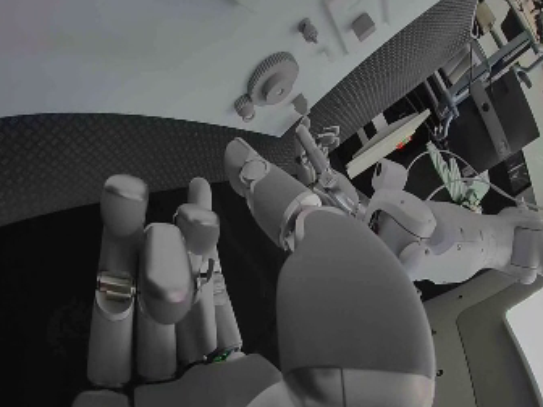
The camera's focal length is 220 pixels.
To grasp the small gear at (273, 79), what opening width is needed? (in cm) 5.8
